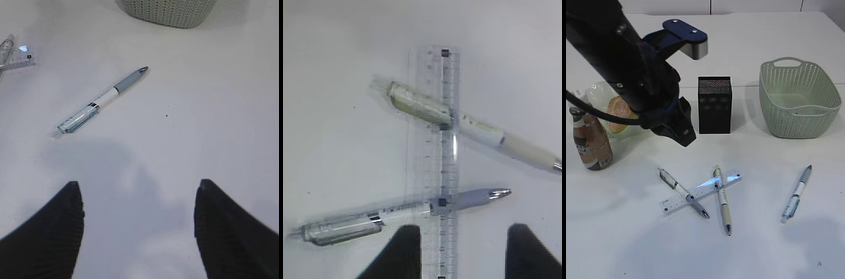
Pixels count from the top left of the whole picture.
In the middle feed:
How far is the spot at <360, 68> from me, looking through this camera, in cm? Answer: 28.5 cm
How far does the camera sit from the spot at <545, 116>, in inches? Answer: 11.0 in
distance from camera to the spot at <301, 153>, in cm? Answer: 28.1 cm
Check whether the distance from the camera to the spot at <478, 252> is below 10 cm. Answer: no
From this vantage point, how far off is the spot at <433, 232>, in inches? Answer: 10.7 in
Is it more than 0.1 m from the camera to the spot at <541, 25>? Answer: yes
